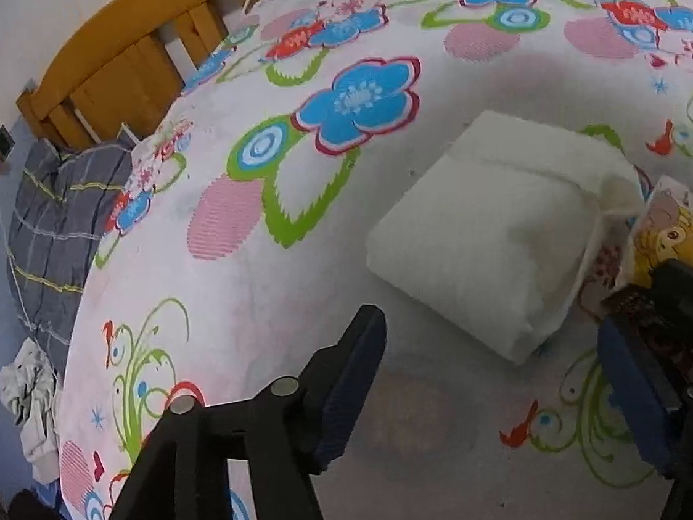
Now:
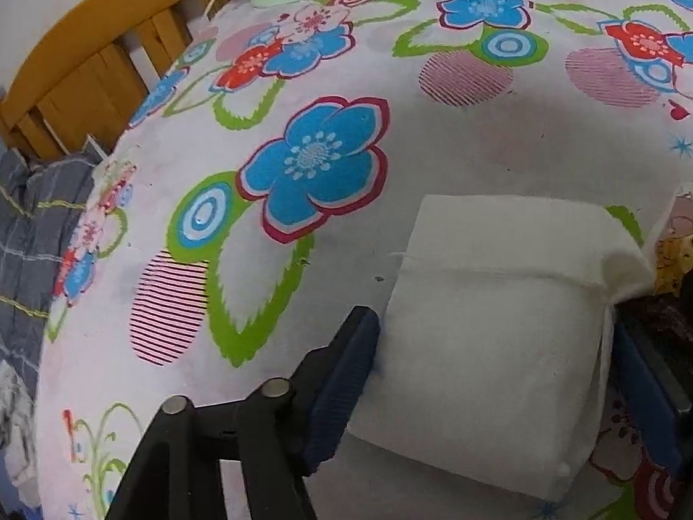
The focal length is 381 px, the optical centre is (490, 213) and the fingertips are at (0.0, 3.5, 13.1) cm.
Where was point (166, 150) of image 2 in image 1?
[222, 106]
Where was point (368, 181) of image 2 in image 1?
[404, 112]
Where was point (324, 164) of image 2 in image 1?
[368, 103]
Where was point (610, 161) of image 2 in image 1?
[597, 95]
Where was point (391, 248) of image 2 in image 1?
[423, 154]
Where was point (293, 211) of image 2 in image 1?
[342, 135]
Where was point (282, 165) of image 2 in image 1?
[331, 106]
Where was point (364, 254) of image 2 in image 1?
[401, 159]
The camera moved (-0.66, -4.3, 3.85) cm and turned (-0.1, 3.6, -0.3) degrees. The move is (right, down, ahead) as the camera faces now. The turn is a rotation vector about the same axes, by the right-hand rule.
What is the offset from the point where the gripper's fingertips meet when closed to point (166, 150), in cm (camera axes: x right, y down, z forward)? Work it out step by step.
Same point in image 1: (222, 106)
Lens distortion: too large to triangulate
Depth ≈ 18.3 cm
Right of the camera ≈ -21.6 cm
Down from the camera ≈ -4.2 cm
Offset = (right, down, depth) - fingertips = (-21.6, -4.2, 18.3) - (0.0, 3.5, 13.1) = (-21.6, -7.7, 5.2) cm
If I closed now, would that point be between the fingertips? no
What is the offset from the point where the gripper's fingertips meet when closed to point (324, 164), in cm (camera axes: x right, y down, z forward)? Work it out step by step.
Same point in image 1: (368, 103)
Lens distortion: too large to triangulate
Depth ≈ 16.8 cm
Right of the camera ≈ -7.9 cm
Down from the camera ≈ -2.3 cm
Offset = (right, down, depth) - fingertips = (-7.9, -2.3, 16.8) - (0.0, 3.5, 13.1) = (-7.9, -5.8, 3.7) cm
If I closed now, would that point be between the fingertips? no
